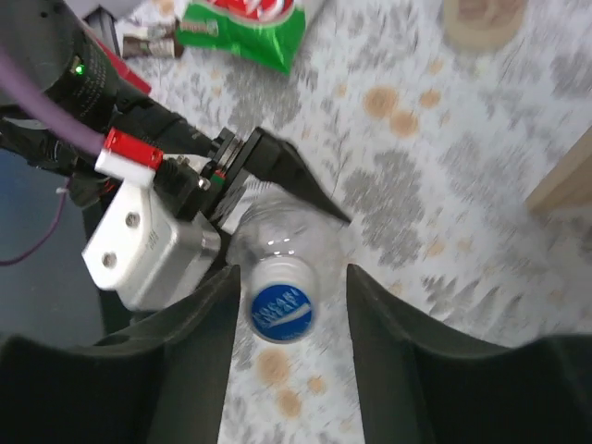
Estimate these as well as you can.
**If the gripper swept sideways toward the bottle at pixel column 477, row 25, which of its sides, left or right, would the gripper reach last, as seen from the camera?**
right

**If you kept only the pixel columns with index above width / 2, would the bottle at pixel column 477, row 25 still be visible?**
yes

